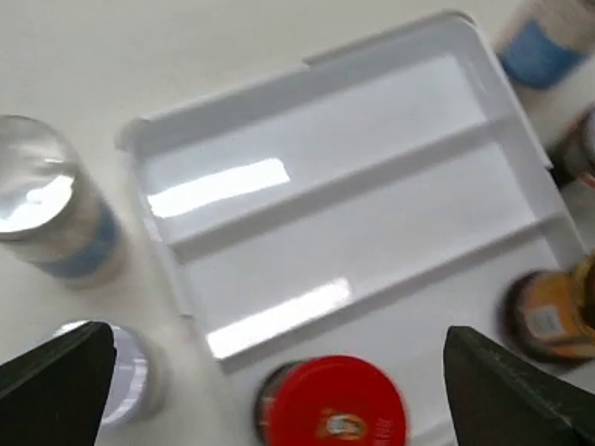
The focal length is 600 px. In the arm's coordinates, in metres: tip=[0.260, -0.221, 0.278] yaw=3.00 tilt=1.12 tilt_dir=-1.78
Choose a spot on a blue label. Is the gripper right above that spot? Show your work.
Blue label: pixel (536, 61)
Where the gripper would land: (237, 384)
Offset right in the image ~ 0.195 m
Offset up in the image ~ 0.215 m
Image right, in the arm's axes = (cos(yaw), sin(yaw)) = (cos(3.00), sin(3.00)) = (-0.990, 0.141)
Image up, in the arm's axes = (-sin(yaw), cos(yaw)) = (-0.141, -0.990)
Move = offset right * image right + offset up * image up = 0.195 * (-0.990, 0.141) + 0.215 * (-0.141, -0.990) = (-0.223, -0.185) m
Target = tip + move = (0.260, -0.221) + (-0.223, -0.185) = (0.037, -0.406) m
Distance to move = sqrt((-0.223)**2 + (-0.185)**2) = 0.290 m
Lined up (within 0.02 m)? 0.290 >= 0.02, so no
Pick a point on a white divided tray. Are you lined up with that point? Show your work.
White divided tray: pixel (354, 204)
Where the gripper would land: (237, 384)
Offset right in the image ~ 0.081 m
Offset up in the image ~ 0.130 m
Image right, in the arm's axes = (cos(yaw), sin(yaw)) = (cos(3.00), sin(3.00)) = (-0.990, 0.141)
Image up, in the arm's axes = (-sin(yaw), cos(yaw)) = (-0.141, -0.990)
Move = offset right * image right + offset up * image up = 0.081 * (-0.990, 0.141) + 0.130 * (-0.141, -0.990) = (-0.099, -0.117) m
Target = tip + move = (0.260, -0.221) + (-0.099, -0.117) = (0.161, -0.338) m
Distance to move = sqrt((-0.099)**2 + (-0.117)**2) = 0.153 m
Lined up (within 0.02 m)? 0.153 >= 0.02, so no
